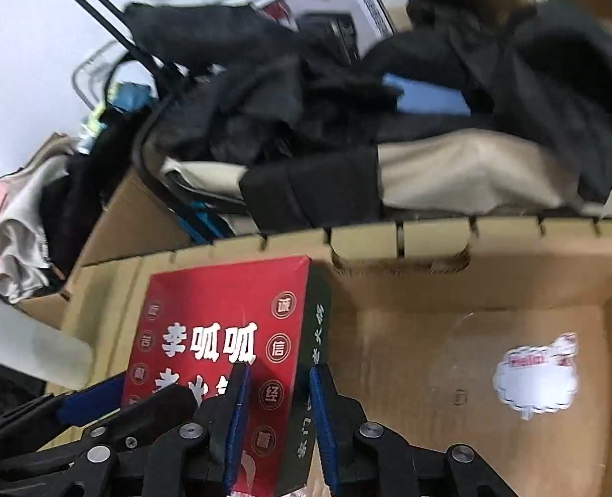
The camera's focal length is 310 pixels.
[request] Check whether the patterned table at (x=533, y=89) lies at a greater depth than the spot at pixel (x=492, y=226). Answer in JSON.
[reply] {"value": null}
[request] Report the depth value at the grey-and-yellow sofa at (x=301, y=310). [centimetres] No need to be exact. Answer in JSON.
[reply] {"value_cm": null}
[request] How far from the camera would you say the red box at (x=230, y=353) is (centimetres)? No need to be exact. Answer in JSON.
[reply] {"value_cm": 13}
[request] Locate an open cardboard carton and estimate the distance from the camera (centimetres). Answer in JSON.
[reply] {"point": [459, 353], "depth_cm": 16}
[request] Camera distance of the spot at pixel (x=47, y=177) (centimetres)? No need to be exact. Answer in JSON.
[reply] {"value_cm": 42}
